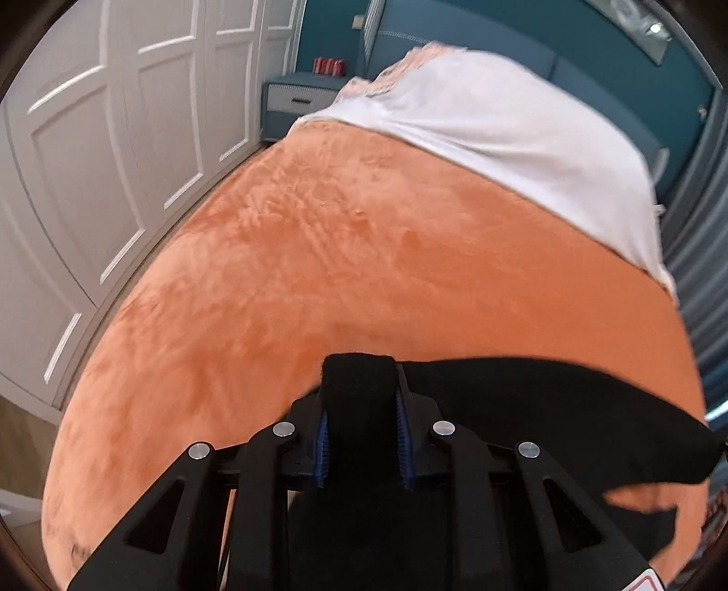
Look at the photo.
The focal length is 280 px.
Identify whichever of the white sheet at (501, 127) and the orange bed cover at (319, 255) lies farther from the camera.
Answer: the white sheet
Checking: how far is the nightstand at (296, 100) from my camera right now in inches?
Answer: 45.3 inches
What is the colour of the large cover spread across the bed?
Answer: Orange.
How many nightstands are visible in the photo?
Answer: There is one nightstand visible.
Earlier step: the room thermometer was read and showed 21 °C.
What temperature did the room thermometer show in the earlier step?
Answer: 21 °C.
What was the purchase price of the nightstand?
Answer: Cannot be determined from the photo.
